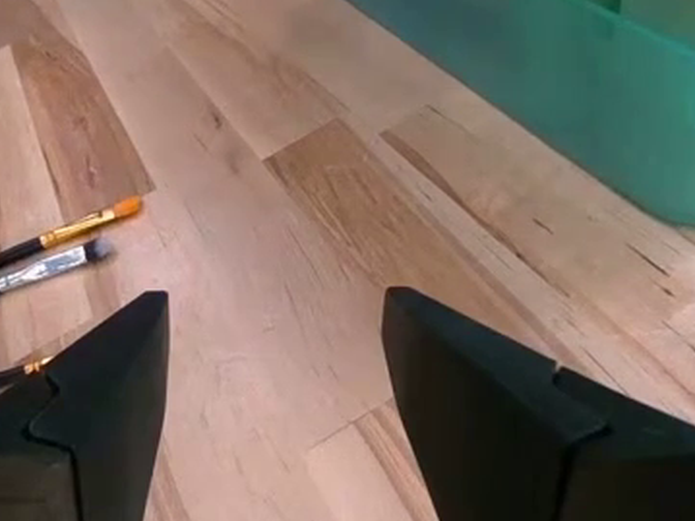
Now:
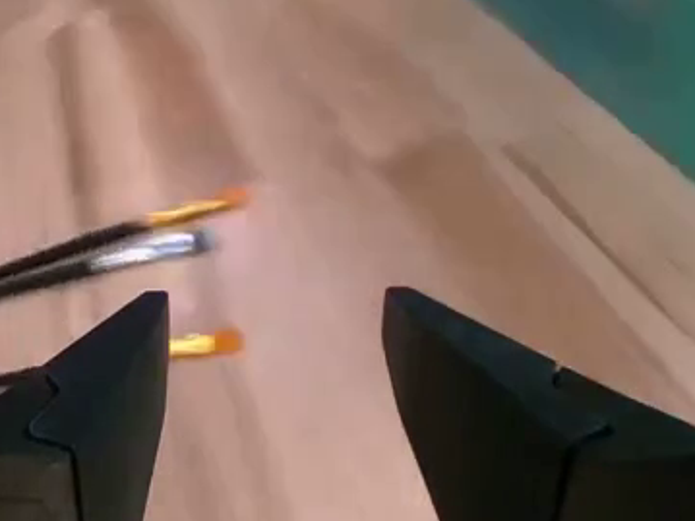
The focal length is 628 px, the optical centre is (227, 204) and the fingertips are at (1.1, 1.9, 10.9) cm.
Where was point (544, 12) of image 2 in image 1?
[410, 7]
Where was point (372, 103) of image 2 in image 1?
[260, 106]
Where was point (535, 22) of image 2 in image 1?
[404, 17]
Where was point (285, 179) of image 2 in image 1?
[179, 184]
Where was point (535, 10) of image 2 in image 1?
[402, 6]
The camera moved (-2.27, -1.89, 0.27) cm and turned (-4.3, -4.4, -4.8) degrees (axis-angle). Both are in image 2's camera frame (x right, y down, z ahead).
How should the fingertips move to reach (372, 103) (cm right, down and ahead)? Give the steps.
In image 1: (260, 106)
Lens distortion: small
Without the rotation = (260, 106) rotated by (4.3, 4.4, 4.8) degrees = (320, 61)
Disparity in x = 320 − 372 = -52 px
Pixels from centre = 320 − 227 = 93 px
Depth = (focal length × move right − pixels from centre × move ahead) ÷ disparity = (628 × (-2.27) − 93 × 0.27) ÷ (-52) = (-1425.56 − 25.11) ÷ (-52) = -1450.67 ÷ (-52) = 27.9 cm
Right of the camera = (x − centre x) × depth ÷ focal length = (372 − 227) × 27.9 ÷ 628 = 6.4 cm
Down from the camera = (y − centre y) × depth ÷ focal length = (103 − 204) × 27.9 ÷ 628 = -4.5 cm
Offset = (right, down, depth) − fingertips = (6.4, -4.5, 27.9) − (1.1, 1.9, 10.9) = (5.3, -6.4, 17.0) cm
Between the fingers? no
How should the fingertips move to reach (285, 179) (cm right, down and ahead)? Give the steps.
In image 1: (179, 184)
Lens distortion: small
Without the rotation = (179, 184) rotated by (4.3, 4.4, 4.8) degrees = (231, 135)
Disparity in x = 231 − 285 = -54 px
Pixels from centre = 231 − 227 = 4 px
Depth = (focal length × move right − pixels from centre × move ahead) ÷ disparity = (628 × (-2.27) − 4 × 0.27) ÷ (-54) = (-1425.56 − 1.08) ÷ (-54) = -1426.64 ÷ (-54) = 26.4 cm
Right of the camera = (x − centre x) × depth ÷ focal length = (285 − 227) × 26.4 ÷ 628 = 2.4 cm
Down from the camera = (y − centre y) × depth ÷ focal length = (179 − 204) × 26.4 ÷ 628 = -1.1 cm
Offset = (right, down, depth) − fingertips = (2.4, -1.1, 26.4) − (1.1, 1.9, 10.9) = (1.3, -3.0, 15.5) cm
Between the fingers? no
